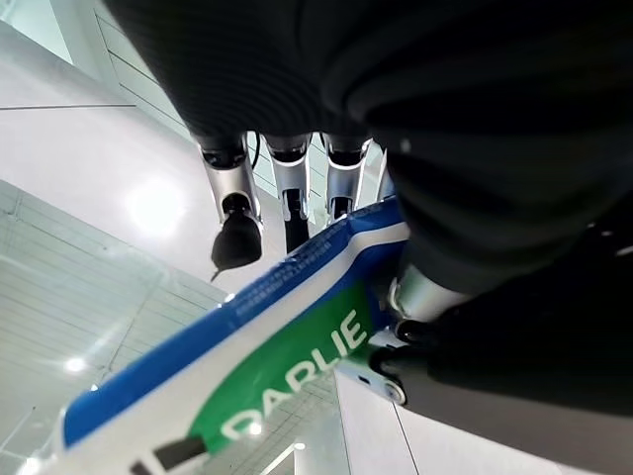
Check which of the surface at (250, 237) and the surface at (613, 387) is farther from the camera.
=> the surface at (250, 237)
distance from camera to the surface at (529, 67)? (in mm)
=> about 45mm
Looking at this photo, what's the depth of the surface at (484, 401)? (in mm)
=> about 79mm
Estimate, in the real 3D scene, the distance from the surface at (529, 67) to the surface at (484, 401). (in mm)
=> about 74mm
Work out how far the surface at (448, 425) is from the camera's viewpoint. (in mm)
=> about 96mm
